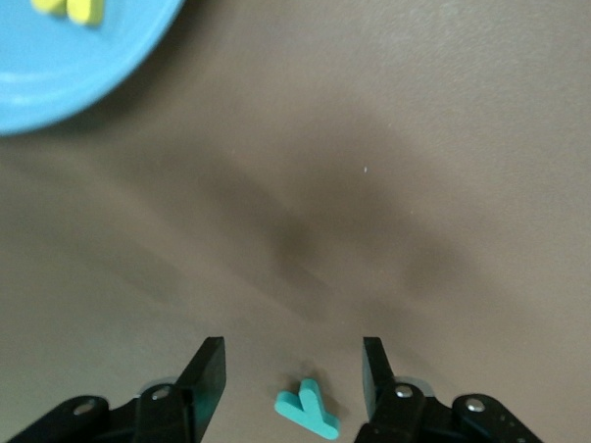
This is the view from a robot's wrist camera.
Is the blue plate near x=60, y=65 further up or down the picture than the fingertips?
Up
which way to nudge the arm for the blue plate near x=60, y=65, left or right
Left
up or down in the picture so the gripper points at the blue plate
Up
